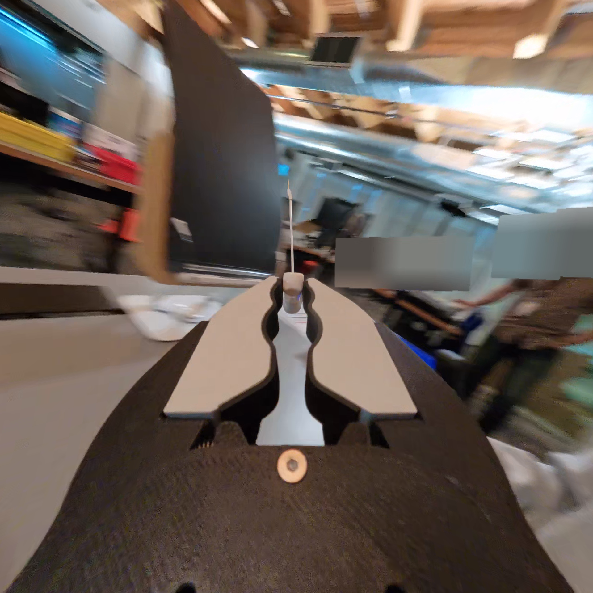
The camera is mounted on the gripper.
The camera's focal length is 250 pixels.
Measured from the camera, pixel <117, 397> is 0.323 meters away.
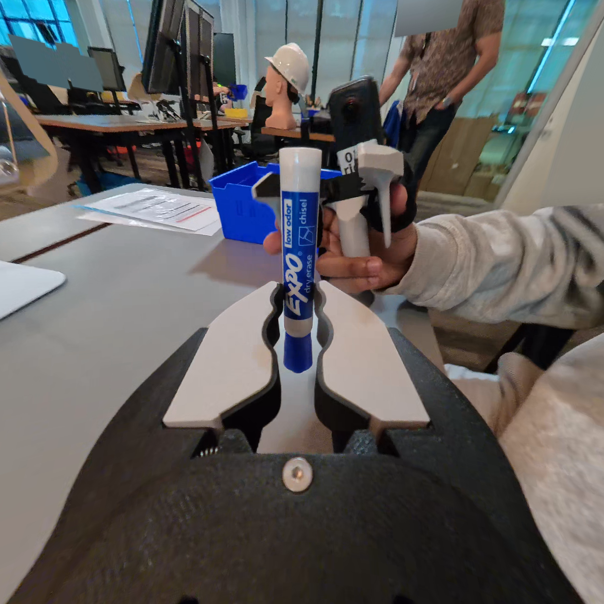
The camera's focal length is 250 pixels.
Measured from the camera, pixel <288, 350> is 0.153 meters away.
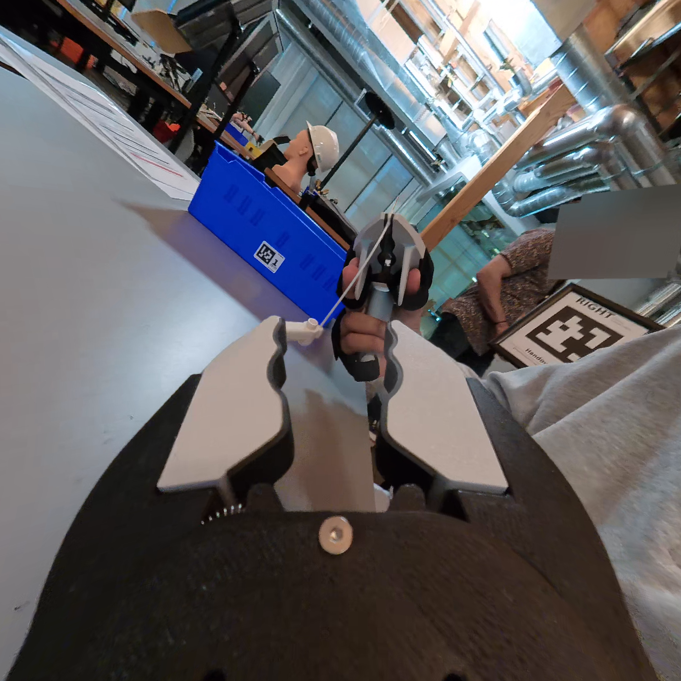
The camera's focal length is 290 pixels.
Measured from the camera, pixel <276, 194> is 0.579 meters away.
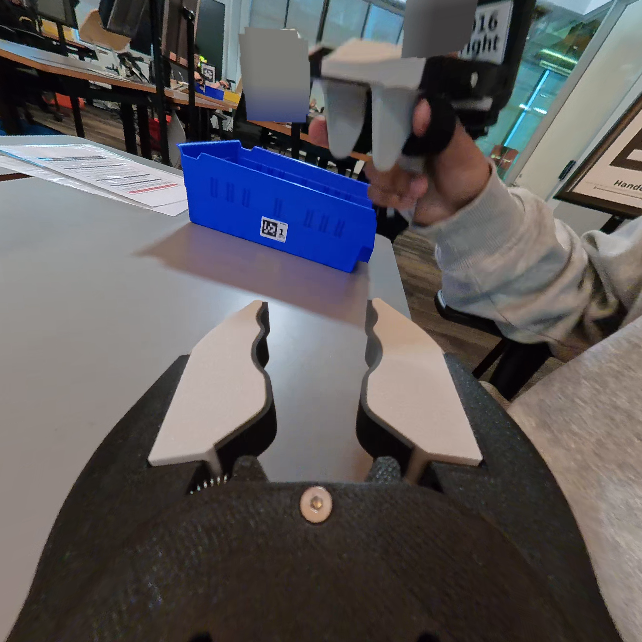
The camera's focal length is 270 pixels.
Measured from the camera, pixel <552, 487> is 0.056 meters away.
